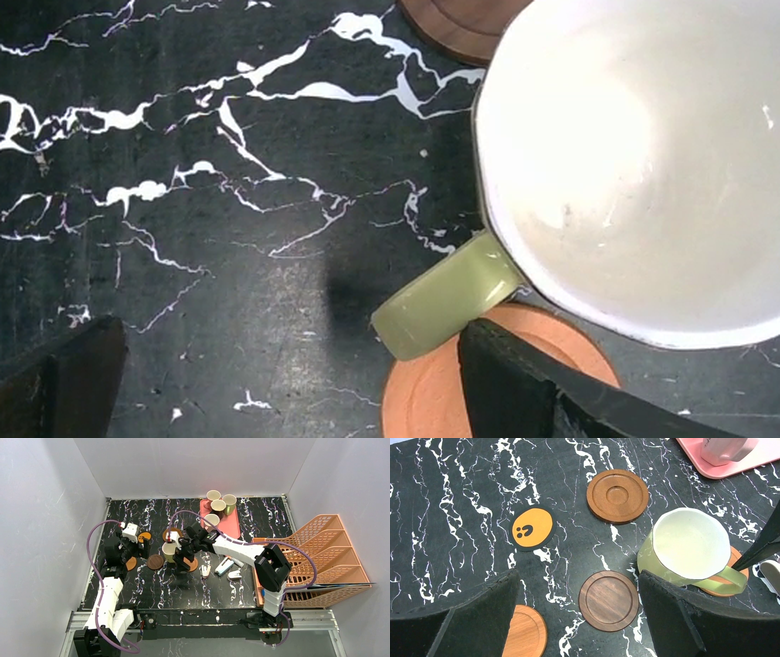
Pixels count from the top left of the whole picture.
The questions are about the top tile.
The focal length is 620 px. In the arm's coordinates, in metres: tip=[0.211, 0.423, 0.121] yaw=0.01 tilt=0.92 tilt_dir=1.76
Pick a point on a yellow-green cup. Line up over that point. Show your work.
Yellow-green cup: pixel (696, 123)
Going straight down, the gripper lands at: (354, 308)
Gap right in the image ≈ 0.087 m
Gap up in the image ≈ 0.044 m
Image right, in the arm's axes = (cos(yaw), sin(yaw)) = (cos(0.01), sin(0.01)) = (1.000, 0.010)
Image up, in the arm's axes = (-sin(yaw), cos(yaw)) = (-0.010, 1.000)
Move = gap right × image right + gap up × image up = 0.087 × (1.000, 0.010) + 0.044 × (-0.010, 1.000) = (0.087, 0.045) m
New position = tip + move = (0.211, 0.423) + (0.087, 0.045) = (0.298, 0.468) m
Length of the move = √(0.087² + 0.045²) = 0.098 m
Lined up already (within 0.02 m)? 0.098 ≥ 0.02, so no
